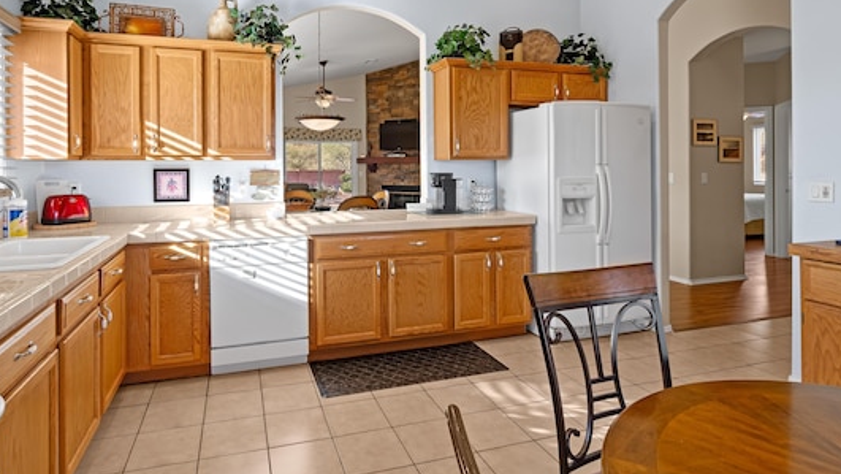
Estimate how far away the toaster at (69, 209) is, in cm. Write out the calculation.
Edge pixels: (41, 211), (91, 208)
Actual size ≈ 32.3 cm
Apparent size = sqrt((91 - 41)^2 + (211 - 208)^2) = 50 px
Focal length ≈ 500 px
Distance from the camera = focal length * actual size / apparent size = 500 * 32.3 / 50 = 323.0 cm
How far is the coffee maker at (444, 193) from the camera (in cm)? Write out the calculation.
Edge pixels: (444, 172), (444, 213)
Actual size ≈ 31.9 cm
Apparent size = 213 - 172 = 41 px
Distance from the camera = focal length * actual size / apparent size = 500 * 31.9 / 41 = 389.0 cm
